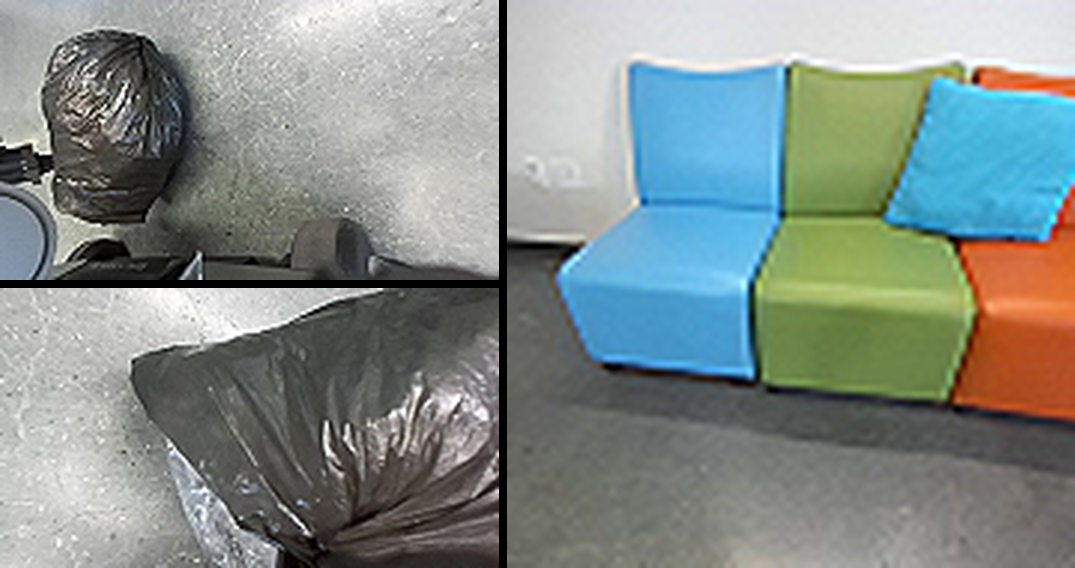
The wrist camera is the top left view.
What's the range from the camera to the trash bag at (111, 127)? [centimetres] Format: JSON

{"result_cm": 40.0}

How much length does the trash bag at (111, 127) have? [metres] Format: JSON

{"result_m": 0.316}

